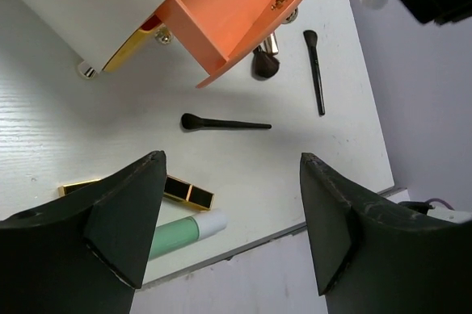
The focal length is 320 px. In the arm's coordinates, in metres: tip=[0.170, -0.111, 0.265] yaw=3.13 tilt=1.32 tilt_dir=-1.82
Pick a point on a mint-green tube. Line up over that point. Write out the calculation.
Mint-green tube: pixel (174, 235)
Spot straight below the gripper: (75, 200)
Gap right in the picture ≈ 0.103 m
Gap up in the picture ≈ -0.033 m
Picture right, in the arm's axes = (cos(yaw), sin(yaw)) = (cos(3.13), sin(3.13)) = (-1.000, 0.012)
Picture up, in the arm's axes = (-sin(yaw), cos(yaw)) = (-0.012, -1.000)
Move = gap right × picture right + gap up × picture up = 0.103 × (-1.000, 0.012) + (-0.033) × (-0.012, -1.000) = (-0.103, 0.034) m
New position = tip + move = (0.170, -0.111) + (-0.103, 0.034) = (0.067, -0.077) m
Length of the move = √((-0.103)² + 0.034²) = 0.108 m
Lined up already (within 0.02 m)? 0.108 ≥ 0.02, so no
